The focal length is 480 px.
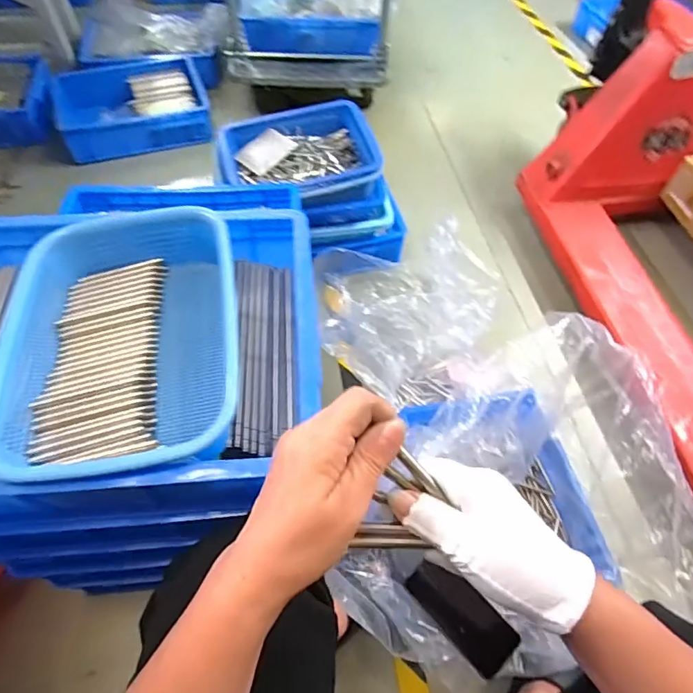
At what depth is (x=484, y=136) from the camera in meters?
1.866

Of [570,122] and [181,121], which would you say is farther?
[181,121]

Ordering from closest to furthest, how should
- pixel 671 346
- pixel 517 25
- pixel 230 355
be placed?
pixel 230 355 → pixel 671 346 → pixel 517 25

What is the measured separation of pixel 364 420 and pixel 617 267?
1.021m

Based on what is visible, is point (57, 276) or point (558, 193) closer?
point (57, 276)

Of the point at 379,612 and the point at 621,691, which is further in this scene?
the point at 379,612

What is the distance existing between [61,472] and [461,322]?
2.002ft

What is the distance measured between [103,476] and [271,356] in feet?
0.636

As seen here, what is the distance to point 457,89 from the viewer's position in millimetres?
1929

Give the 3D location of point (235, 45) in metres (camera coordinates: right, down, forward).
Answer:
(-0.306, -0.834, 1.357)

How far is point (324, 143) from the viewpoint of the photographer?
1.068 m

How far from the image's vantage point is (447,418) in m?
0.644

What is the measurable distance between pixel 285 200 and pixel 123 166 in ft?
2.990

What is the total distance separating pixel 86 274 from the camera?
0.538 meters

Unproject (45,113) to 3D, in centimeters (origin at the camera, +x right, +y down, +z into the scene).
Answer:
(-86.4, -66.6, 140.3)

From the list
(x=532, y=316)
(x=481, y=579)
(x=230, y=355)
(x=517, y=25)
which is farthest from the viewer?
(x=517, y=25)

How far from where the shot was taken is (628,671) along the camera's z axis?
0.913 ft

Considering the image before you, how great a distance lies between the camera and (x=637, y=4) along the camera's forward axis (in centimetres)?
111.0

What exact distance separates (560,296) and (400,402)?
0.482 meters

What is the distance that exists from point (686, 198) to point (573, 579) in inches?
46.32

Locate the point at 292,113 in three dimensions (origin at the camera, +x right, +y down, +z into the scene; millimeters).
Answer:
(-118, -504, 1055)

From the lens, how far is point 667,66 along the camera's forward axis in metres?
1.001

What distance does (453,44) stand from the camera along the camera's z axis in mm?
1901
